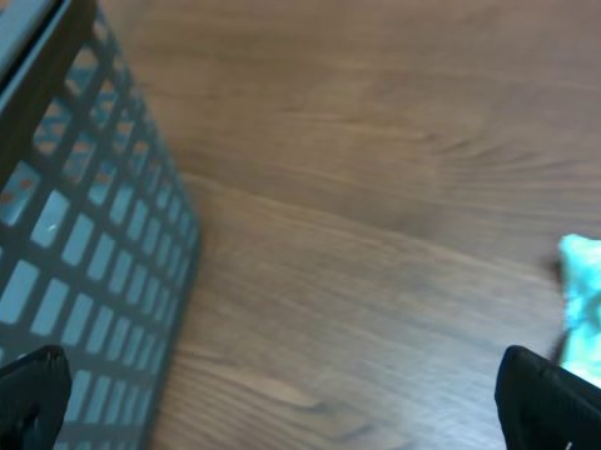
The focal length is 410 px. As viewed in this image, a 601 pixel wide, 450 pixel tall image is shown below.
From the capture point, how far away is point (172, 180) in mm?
306

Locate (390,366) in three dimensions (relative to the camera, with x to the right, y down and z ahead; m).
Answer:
(0.071, 0.114, 0.329)

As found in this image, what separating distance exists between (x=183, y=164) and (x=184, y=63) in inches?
7.06

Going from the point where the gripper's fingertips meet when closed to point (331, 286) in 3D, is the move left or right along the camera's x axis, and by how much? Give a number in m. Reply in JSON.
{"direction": "right", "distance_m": 0.034}

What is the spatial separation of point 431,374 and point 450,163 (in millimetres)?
203

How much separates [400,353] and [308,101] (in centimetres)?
29.8

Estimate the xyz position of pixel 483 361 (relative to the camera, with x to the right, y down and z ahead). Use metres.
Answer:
(0.141, 0.106, 0.320)

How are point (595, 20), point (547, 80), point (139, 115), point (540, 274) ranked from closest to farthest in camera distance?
point (139, 115)
point (540, 274)
point (547, 80)
point (595, 20)

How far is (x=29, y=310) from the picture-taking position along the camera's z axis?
171 mm

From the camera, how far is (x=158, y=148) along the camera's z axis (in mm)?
281

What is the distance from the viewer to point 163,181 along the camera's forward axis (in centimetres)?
29.1

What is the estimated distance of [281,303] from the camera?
0.368 metres

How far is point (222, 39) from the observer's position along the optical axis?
1.856 feet

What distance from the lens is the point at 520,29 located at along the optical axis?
48.0 centimetres

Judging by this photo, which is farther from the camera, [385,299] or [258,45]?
[258,45]

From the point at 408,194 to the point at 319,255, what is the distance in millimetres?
105

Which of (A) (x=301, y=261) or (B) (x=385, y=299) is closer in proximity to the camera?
(B) (x=385, y=299)

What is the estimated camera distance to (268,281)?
0.380 metres

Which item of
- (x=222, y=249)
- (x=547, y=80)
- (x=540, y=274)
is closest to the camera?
(x=540, y=274)

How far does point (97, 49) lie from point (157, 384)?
0.250 metres

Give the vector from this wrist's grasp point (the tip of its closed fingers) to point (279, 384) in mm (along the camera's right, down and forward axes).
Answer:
(-11, 98, 240)

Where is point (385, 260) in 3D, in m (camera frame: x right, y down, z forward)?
(0.075, 0.032, 0.372)

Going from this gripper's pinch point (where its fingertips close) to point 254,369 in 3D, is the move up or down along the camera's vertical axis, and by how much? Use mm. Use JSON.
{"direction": "down", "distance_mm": 89}

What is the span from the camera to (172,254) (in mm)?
314

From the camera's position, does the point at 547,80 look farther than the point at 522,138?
Yes

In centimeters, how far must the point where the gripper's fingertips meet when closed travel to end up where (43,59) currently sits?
14.1

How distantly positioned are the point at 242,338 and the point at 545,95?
1.273 ft
